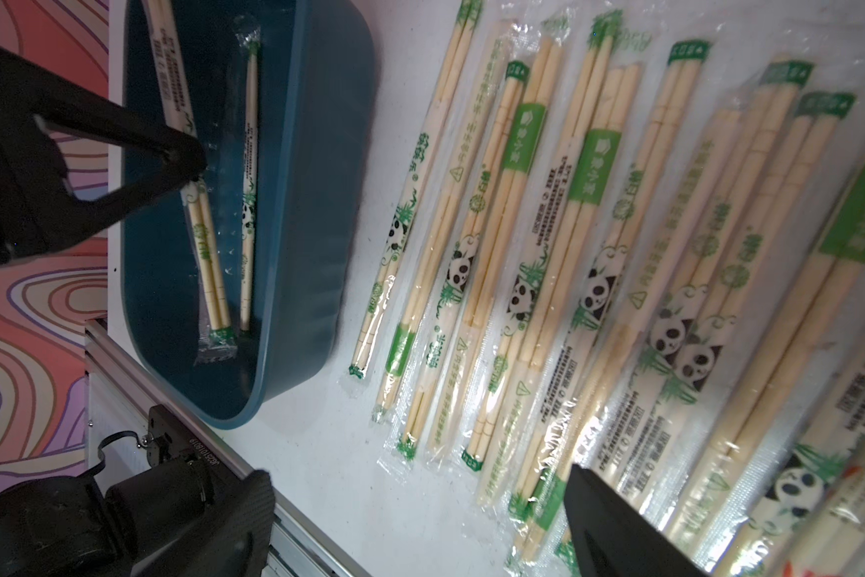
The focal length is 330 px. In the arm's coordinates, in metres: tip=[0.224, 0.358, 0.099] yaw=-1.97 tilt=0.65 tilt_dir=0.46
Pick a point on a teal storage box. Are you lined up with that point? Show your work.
Teal storage box: pixel (315, 77)
Spot straight below the gripper: (512, 398)
Error right in the picture ≈ -0.076 m
Error up in the picture ≈ 0.138 m
Picture right, in the arm's axes = (cos(yaw), sin(yaw)) = (cos(-1.97), sin(-1.97)) = (-0.389, -0.921)
Picture up, in the arm's axes = (-sin(yaw), cos(yaw)) = (0.921, -0.389)
Move = error right × picture right + error up × picture up = -0.076 × (-0.389, -0.921) + 0.138 × (0.921, -0.389) = (0.157, 0.016) m
Target = tip + move = (0.224, 0.358) + (0.157, 0.016) = (0.381, 0.374) m
Distance to move = √(0.157² + 0.016²) = 0.158 m
Lined up (within 0.02 m)? 0.158 ≥ 0.02, so no
